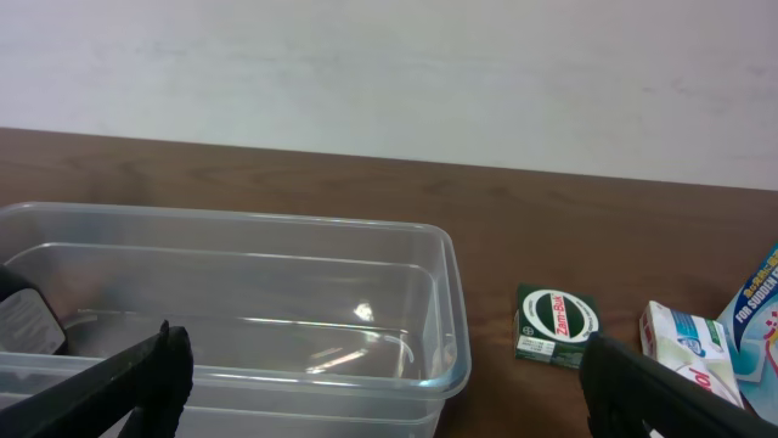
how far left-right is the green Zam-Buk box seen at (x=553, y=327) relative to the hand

Right: 124 mm.

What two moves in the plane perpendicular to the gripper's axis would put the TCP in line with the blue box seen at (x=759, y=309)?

Right: 262 mm, down: 102 mm.

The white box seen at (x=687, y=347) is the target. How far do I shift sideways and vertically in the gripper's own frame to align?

Right: 209 mm, down: 124 mm.

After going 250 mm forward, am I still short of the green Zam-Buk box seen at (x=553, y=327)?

No.

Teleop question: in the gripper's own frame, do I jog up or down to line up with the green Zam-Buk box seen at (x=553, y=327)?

Down.

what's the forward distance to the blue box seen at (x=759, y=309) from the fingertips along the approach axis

154 mm.

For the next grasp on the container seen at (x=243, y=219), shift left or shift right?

Left.

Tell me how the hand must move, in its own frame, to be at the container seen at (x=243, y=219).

Left: 98 mm, down: 42 mm, forward: 173 mm.

